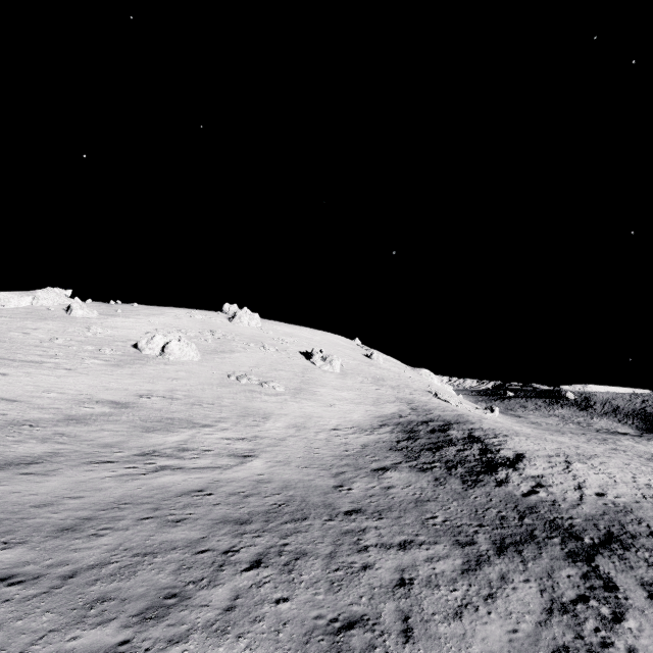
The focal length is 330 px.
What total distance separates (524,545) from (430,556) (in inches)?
157

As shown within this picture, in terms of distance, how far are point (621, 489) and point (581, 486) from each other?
2009 millimetres

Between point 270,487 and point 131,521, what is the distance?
5.96 meters

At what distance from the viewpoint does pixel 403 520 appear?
42.8 ft

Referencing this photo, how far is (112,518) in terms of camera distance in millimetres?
11016

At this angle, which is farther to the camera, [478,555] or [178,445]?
[178,445]

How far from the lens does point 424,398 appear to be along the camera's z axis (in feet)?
164

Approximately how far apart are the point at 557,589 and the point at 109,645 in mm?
11377

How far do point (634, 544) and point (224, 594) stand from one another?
14550 mm

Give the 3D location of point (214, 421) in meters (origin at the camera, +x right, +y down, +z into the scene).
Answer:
(-8.61, 7.35, 25.17)

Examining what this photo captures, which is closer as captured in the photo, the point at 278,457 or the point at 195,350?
the point at 278,457

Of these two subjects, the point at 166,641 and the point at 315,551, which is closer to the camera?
the point at 166,641

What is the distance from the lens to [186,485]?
47.8 ft

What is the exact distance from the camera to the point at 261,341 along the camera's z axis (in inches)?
2373

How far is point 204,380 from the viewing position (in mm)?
35281

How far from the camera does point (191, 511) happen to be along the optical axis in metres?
12.1

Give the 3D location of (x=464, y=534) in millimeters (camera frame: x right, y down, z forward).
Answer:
(5223, 7845, 12336)

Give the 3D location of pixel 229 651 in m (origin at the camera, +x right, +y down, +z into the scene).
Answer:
(-1.92, 6.42, 6.45)

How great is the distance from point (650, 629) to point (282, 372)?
4035 centimetres

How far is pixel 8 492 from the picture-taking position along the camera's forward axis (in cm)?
1184

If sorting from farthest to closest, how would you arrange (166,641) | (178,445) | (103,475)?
(178,445) > (103,475) > (166,641)

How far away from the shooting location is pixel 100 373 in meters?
30.1

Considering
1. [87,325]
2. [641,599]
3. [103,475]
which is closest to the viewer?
[641,599]
